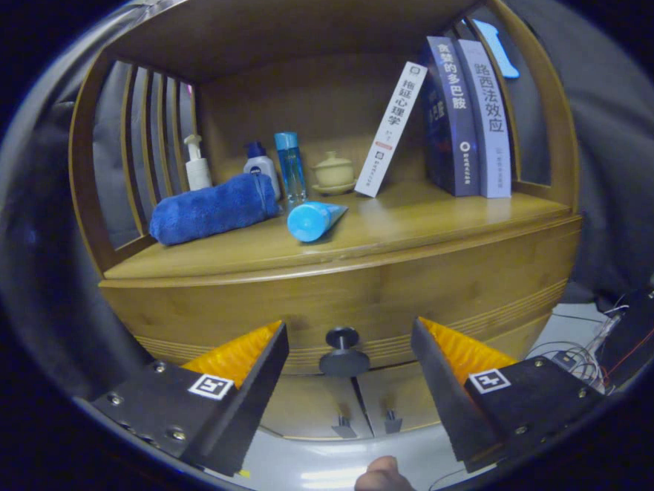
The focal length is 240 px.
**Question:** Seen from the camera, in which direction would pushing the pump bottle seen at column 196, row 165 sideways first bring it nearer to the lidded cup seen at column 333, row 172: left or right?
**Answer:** right

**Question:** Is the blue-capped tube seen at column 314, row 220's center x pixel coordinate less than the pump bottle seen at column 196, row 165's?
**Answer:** no

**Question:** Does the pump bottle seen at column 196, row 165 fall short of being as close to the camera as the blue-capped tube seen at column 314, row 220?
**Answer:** yes

